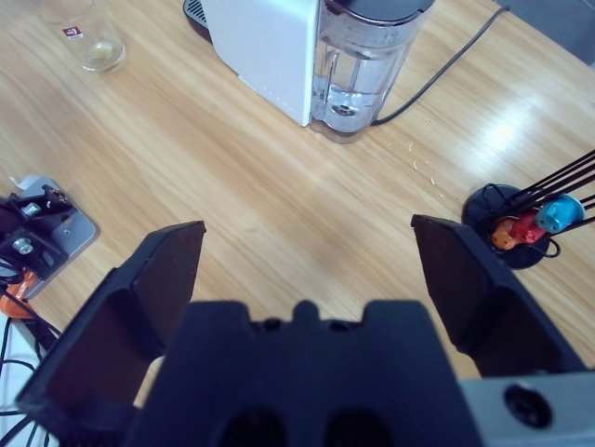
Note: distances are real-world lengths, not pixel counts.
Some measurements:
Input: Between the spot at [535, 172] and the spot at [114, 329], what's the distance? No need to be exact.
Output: 0.49 meters
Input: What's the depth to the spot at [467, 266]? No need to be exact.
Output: 0.08 meters
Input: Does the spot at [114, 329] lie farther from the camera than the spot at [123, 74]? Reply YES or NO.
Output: NO
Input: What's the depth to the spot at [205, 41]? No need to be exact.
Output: 0.41 meters
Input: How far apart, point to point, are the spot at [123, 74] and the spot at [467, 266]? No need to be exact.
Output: 0.50 meters
